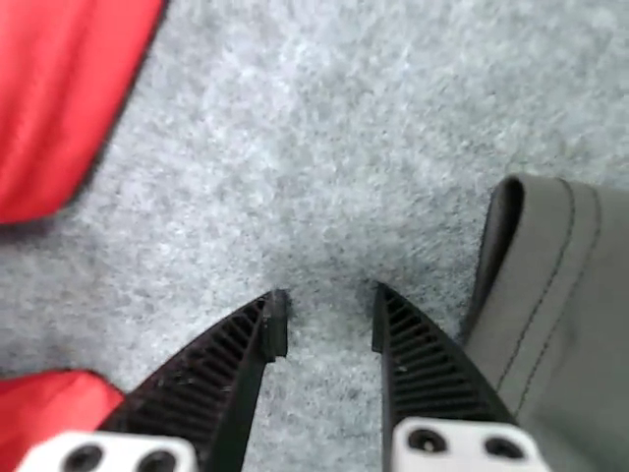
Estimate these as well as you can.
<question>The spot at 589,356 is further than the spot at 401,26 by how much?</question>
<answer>24 mm</answer>
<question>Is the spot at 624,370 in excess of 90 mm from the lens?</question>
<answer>Yes</answer>
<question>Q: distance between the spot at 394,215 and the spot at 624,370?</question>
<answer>83 mm</answer>
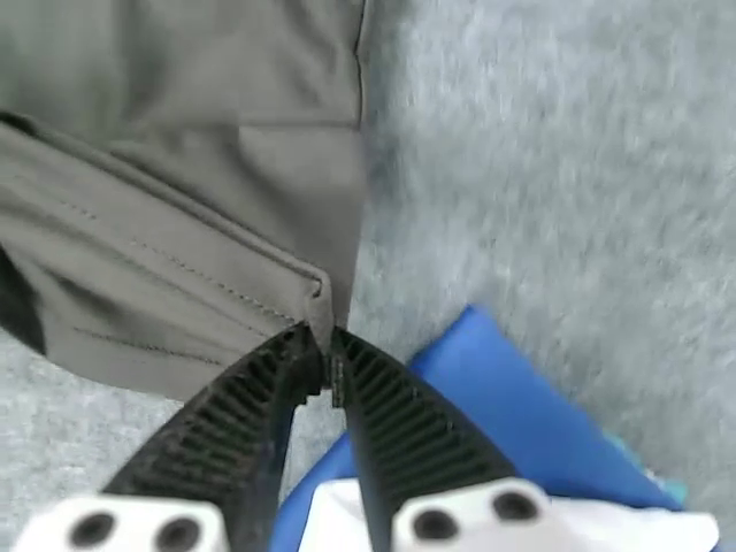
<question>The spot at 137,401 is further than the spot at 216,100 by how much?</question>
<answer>29 mm</answer>
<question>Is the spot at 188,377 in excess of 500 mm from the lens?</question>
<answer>No</answer>
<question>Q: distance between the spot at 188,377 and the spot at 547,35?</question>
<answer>177 mm</answer>
